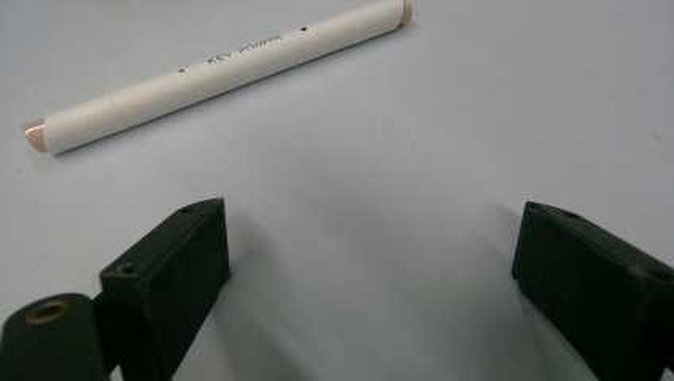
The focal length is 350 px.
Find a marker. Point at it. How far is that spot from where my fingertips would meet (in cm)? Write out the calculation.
Where the fingertips would meet: at (363, 210), depth ≈ 11.2 cm
Marker: at (83, 123), depth ≈ 11.4 cm
Ahead = object depth - fingertip depth = 11.4 - 11.2 = 0.2 cm
Right of the fingertips ≈ -9.3 cm
Down from the fingertips ≈ -2.9 cm
Straight-line distance = √(ahead² + right² + down²) = √(0.2² + (-9.3)² + (-2.9)²) = 9.7 cm
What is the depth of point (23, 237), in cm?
10.5
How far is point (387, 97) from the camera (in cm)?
13.2
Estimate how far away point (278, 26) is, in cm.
15.0
